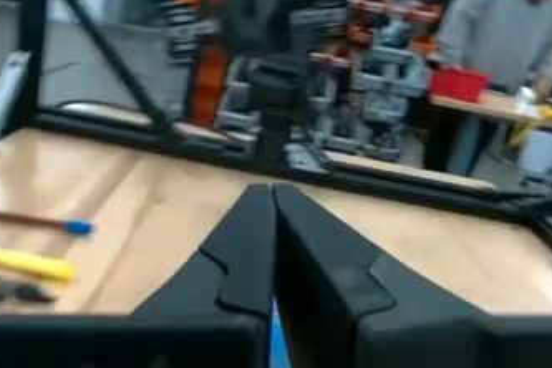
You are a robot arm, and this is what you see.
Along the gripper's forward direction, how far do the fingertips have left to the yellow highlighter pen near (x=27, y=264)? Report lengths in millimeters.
It's 269 mm.
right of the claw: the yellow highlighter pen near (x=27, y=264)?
Nope.
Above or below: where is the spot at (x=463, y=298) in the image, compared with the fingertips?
The spot at (x=463, y=298) appears below the fingertips in the image.
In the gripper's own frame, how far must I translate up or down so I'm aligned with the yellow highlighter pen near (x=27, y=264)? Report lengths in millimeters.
It's 214 mm down in the gripper's frame.
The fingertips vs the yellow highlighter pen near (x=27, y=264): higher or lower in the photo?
The fingertips are higher in the photo.
